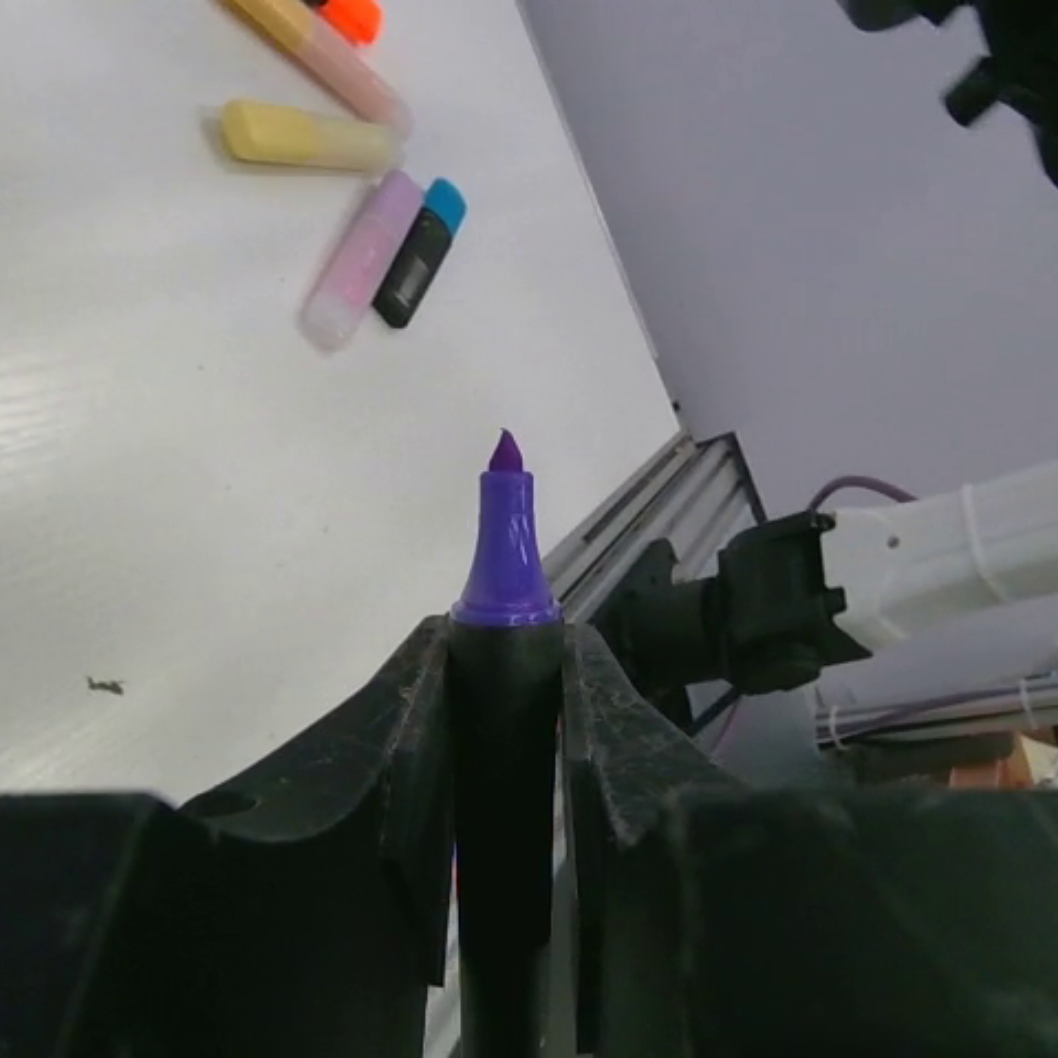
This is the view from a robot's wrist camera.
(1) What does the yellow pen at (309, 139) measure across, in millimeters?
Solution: 26 mm.
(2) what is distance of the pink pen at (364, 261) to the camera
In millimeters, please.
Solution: 398 mm.
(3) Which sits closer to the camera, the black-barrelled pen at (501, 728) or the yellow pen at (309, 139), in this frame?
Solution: The black-barrelled pen.
